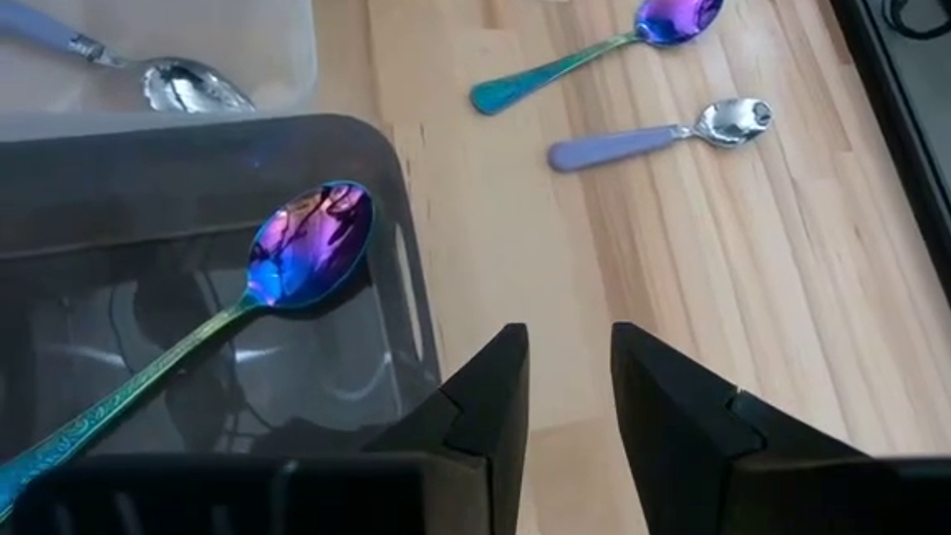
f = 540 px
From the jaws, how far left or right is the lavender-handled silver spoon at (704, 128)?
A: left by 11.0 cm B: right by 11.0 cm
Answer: B
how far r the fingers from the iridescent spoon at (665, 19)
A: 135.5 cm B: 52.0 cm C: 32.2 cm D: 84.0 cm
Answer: C
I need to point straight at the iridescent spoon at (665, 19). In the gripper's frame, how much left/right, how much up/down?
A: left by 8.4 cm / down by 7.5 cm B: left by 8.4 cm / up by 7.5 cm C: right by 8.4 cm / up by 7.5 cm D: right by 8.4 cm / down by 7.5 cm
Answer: C
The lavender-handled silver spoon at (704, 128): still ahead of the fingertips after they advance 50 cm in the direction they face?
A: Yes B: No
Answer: B
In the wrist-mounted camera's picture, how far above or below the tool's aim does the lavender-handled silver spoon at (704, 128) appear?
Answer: Up by 0.5 cm
